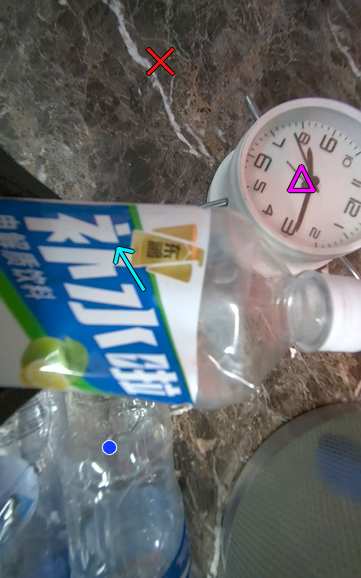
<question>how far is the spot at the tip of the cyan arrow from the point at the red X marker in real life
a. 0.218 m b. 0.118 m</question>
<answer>a</answer>
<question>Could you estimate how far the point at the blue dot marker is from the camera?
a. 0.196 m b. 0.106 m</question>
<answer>b</answer>
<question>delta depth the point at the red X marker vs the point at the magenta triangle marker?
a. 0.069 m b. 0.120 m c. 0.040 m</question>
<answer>c</answer>
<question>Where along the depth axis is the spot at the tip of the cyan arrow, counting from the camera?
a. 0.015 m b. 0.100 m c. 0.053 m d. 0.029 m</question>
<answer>c</answer>
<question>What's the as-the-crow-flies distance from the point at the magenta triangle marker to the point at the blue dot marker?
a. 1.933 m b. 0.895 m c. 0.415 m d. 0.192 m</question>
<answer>d</answer>
